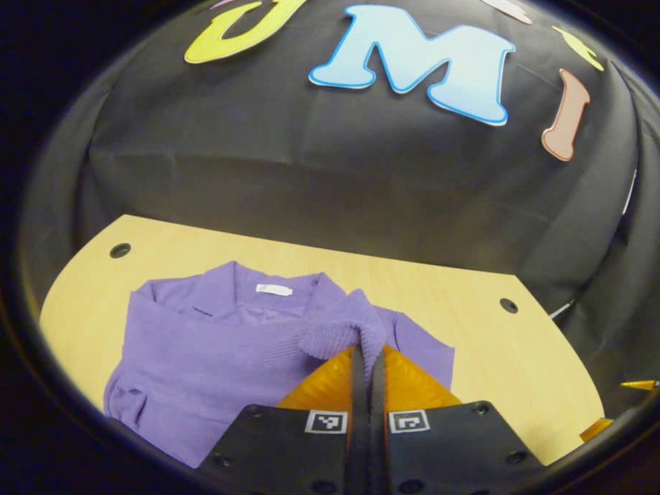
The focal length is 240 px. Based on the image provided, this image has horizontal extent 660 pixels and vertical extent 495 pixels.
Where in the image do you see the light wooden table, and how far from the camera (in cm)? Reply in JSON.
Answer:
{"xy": [484, 344], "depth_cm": 29.2}

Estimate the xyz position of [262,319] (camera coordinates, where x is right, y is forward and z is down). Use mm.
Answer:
(-98, 304, 114)

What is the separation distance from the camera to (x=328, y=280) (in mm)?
379

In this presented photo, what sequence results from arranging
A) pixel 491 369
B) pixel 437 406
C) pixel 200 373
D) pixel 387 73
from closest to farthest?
1. pixel 437 406
2. pixel 200 373
3. pixel 491 369
4. pixel 387 73

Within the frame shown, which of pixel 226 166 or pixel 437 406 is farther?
pixel 226 166

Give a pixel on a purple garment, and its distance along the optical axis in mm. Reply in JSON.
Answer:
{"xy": [216, 351], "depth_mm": 235}

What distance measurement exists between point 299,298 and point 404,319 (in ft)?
0.554

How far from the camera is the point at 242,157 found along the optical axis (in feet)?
1.370

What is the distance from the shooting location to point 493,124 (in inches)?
11.79

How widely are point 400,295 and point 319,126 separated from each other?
15.05 inches

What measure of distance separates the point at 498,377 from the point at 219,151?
692 mm

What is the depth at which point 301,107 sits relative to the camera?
0.356m

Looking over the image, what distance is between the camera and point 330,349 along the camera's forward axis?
5.88 inches

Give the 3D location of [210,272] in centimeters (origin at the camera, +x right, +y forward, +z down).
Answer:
(-20.7, 35.9, 4.8)

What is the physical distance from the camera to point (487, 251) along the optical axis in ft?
1.499

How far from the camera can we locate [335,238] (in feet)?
1.636

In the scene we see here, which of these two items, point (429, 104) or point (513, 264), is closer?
point (429, 104)

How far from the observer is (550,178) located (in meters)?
0.286

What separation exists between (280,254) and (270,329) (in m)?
0.217
